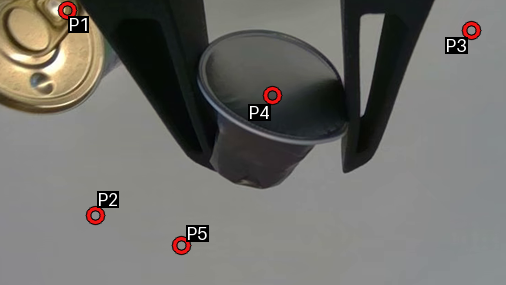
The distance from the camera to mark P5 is 11.2 inches.
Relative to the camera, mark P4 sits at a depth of 4.0 inches.
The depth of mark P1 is 7.0 inches.
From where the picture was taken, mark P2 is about 11.1 inches away.
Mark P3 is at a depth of 7.5 inches.
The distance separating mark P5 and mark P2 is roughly 2.1 inches.
